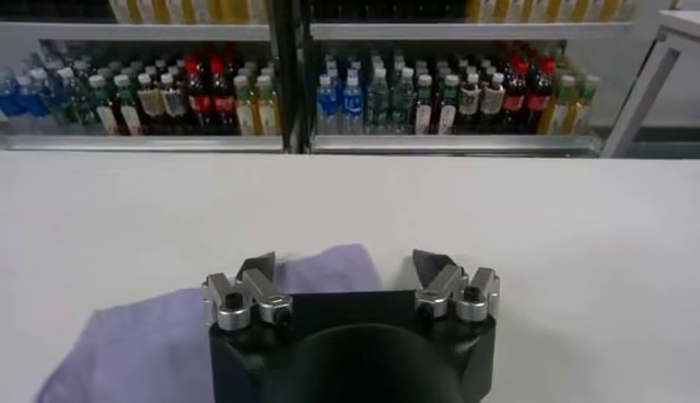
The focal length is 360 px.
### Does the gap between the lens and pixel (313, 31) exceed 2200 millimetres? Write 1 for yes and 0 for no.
0

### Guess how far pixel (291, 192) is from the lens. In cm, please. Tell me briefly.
From the lens, pixel (291, 192) is about 27.7 centimetres away.

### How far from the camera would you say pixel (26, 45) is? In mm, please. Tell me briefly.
Measured from the camera, pixel (26, 45) is 1219 millimetres away.

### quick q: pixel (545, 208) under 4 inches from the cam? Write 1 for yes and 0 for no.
0

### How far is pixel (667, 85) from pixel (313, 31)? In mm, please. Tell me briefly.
The distance of pixel (667, 85) from pixel (313, 31) is about 1916 millimetres.

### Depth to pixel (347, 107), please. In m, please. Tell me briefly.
Pixel (347, 107) has a depth from the camera of 1.112 metres.

